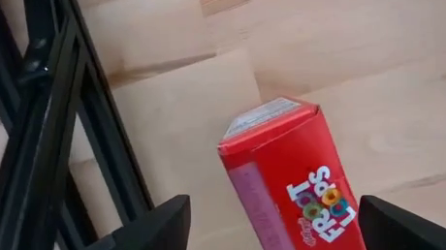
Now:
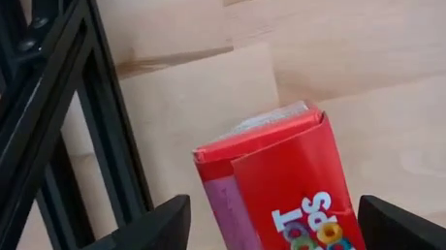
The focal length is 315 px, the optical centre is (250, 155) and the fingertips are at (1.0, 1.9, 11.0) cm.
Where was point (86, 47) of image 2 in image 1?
[81, 62]
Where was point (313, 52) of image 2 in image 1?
[287, 54]
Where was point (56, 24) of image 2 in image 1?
[55, 43]
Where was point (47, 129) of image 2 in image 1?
[62, 141]
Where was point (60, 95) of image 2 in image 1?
[67, 110]
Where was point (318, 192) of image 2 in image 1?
[320, 166]
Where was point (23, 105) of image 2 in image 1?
[39, 122]
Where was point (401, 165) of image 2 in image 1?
[370, 145]
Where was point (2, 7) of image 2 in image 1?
out of view
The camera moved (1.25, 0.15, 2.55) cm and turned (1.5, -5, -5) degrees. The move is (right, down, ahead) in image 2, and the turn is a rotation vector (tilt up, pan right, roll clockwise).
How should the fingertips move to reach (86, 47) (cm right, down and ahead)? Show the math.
In image 1: (81, 62)
Lens distortion: small
With the camera's turn undone = (81, 62) rotated by (-1.5, 5, 5) degrees = (124, 62)
Disparity in x = 124 - 86 = 38 px
Pixels from centre = 124 - 250 = -126 px
Depth = (focal length × move right - pixels from centre × move ahead) / disparity = (315 × 1.25 - (-126) × 2.55) / 38 = (393.75 - (-321.3)) / 38 = 715.05 / 38 = 18.8 cm
Right of the camera = (x - centre x) × depth / focal length = (86 - 250) × 18.8 / 315 = -9.8 cm
Down from the camera = (y - centre y) × depth / focal length = (47 - 155) × 18.8 / 315 = -6.4 cm
From the fingertips = (right, down, depth) - fingertips = (-9.8, -6.4, 18.8) - (1.0, 1.9, 11.0) = (-10.8, -8.3, 7.8) cm
Is that point where the fingertips would close? no
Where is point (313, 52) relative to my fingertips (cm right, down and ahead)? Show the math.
In image 1: (287, 54)
Lens distortion: small
With the camera's turn undone = (287, 54) rotated by (-1.5, 5, 5) degrees = (323, 66)
Disparity in y = 66 - 52 = 14 px
Pixels from centre = 66 - 155 = -89 px
Depth = (focal length × move down - pixels from centre × move ahead) / disparity = (315 × 0.15 - (-89) × 2.55) / 14 = (47.25 - (-226.95)) / 14 = 274.2 / 14 = 19.6 cm
Right of the camera = (x - centre x) × depth / focal length = (313 - 250) × 19.6 / 315 = 3.9 cm
Down from the camera = (y - centre y) × depth / focal length = (52 - 155) × 19.6 / 315 = -6.4 cm
From the fingertips = (right, down, depth) - fingertips = (3.9, -6.4, 19.6) - (1.0, 1.9, 11.0) = (2.9, -8.3, 8.6) cm
Is that point where the fingertips would close? no
